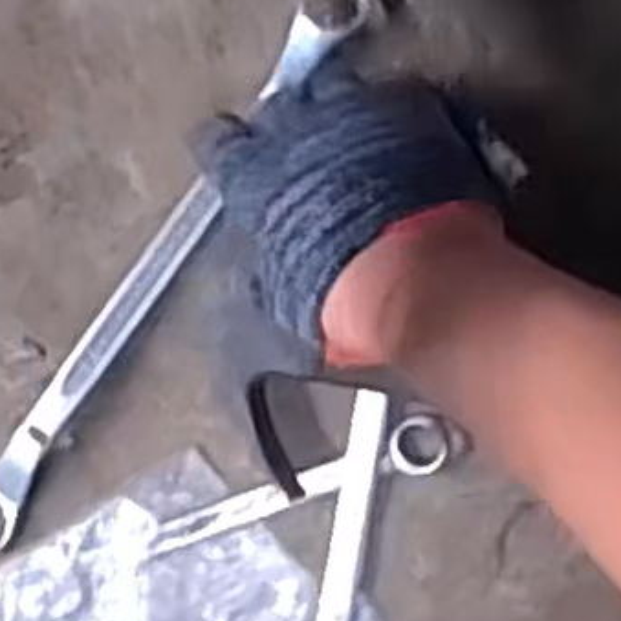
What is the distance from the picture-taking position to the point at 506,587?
63.8 cm

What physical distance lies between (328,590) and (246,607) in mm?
40

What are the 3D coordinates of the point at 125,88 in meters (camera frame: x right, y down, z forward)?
(-0.089, -0.107, 0.659)

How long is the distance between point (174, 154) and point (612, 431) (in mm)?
314

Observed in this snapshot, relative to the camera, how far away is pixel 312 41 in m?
0.634

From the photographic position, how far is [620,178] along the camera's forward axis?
0.635 metres

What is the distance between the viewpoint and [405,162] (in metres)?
0.544

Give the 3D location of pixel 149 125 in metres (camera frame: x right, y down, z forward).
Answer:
(-0.077, -0.089, 0.657)

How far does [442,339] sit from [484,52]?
0.685 ft

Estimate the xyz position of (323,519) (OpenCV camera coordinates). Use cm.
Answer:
(0.6, 9.7, 64.1)

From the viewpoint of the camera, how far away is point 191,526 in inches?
25.43

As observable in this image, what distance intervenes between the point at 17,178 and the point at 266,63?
132 mm

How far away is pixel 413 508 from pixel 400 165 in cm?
17.5

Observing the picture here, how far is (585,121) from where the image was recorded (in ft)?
2.093

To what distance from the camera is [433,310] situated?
0.488 metres

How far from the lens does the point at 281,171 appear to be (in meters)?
0.552

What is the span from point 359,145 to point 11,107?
205mm

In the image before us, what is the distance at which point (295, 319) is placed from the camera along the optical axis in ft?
1.826
